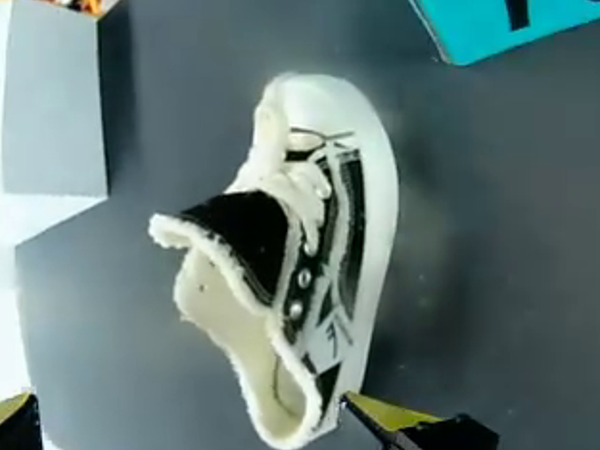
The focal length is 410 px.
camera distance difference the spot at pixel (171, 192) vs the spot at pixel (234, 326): 13.7 centimetres.
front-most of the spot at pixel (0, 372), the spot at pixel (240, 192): The spot at pixel (240, 192).
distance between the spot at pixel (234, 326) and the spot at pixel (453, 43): 23.0 centimetres.
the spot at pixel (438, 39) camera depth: 21.9 centimetres.
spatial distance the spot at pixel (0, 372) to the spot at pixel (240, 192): 153.7 centimetres.
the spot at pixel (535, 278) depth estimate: 22.3 centimetres.
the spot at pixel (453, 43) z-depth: 21.7 centimetres.
